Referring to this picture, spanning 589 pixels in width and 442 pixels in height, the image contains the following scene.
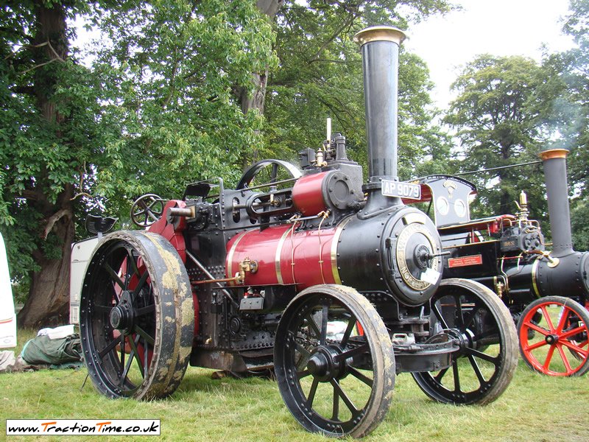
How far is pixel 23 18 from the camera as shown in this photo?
381 inches

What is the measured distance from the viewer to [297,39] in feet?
46.4

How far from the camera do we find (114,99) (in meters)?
8.87

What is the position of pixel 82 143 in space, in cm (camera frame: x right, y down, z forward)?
(-337, -123, 912)

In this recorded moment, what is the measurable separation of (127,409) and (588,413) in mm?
3205

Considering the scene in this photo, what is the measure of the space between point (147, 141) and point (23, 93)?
8.55 feet

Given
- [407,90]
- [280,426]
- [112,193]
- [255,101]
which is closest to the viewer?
[280,426]

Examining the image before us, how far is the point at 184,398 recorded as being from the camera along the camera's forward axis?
15.1 ft

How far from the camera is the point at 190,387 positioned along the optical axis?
5.14m

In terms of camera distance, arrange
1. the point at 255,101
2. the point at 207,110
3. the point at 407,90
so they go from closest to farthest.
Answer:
the point at 207,110
the point at 255,101
the point at 407,90

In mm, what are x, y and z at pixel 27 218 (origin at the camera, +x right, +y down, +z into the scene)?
(-4392, -42, 9453)

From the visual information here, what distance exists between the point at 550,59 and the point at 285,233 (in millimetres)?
19099

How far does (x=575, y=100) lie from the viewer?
746 inches

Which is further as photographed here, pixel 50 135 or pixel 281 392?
pixel 50 135

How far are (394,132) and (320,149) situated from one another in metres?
0.59

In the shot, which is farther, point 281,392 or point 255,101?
point 255,101

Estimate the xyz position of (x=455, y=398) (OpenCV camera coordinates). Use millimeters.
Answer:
(1175, 1299, 4195)

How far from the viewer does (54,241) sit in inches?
395

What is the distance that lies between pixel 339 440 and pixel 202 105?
7416mm

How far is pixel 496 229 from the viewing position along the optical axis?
264 inches

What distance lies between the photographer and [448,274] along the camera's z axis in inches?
267

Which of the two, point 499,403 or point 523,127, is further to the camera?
point 523,127

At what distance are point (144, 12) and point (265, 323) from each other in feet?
23.9
